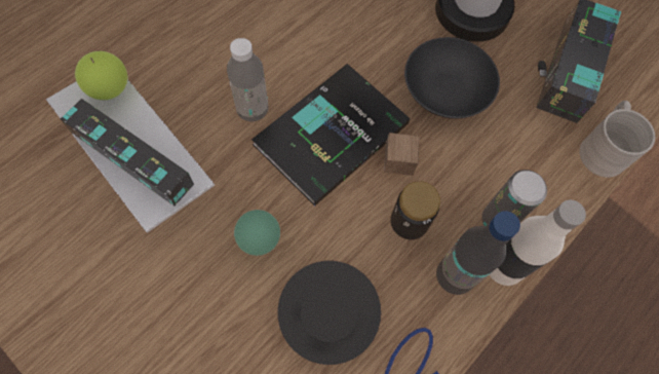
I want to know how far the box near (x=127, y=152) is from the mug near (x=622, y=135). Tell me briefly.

Straight-line distance, the box near (x=127, y=152) to the mug near (x=622, y=135): 77.1cm.

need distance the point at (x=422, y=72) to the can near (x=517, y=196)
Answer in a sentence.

The distance of the point at (x=422, y=72) from the can near (x=517, y=196) is about 31.9cm.

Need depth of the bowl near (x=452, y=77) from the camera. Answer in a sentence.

Measured from the camera, the bowl near (x=452, y=77) is 95.2cm away.

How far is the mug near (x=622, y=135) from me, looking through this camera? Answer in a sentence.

The mug near (x=622, y=135) appears at a camera distance of 89.4cm.

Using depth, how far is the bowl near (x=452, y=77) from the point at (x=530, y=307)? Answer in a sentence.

distance from the bowl near (x=452, y=77) to the point at (x=530, y=307) is roughly 85.1cm

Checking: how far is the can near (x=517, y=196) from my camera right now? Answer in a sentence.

The distance between the lens and the can near (x=517, y=196) is 72.5cm.

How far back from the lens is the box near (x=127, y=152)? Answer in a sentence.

The box near (x=127, y=152) has a depth from the camera of 74.5cm.

